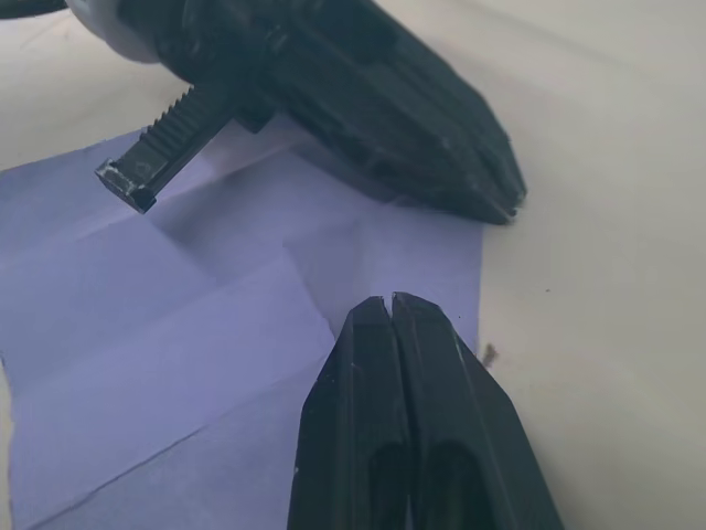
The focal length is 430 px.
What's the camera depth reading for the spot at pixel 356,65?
101 mm.
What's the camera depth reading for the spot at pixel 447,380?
65 mm.
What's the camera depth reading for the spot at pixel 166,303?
107 mm.
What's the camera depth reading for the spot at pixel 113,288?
111 mm.
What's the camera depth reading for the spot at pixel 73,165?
142 mm.
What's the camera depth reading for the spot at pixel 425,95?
101 mm.
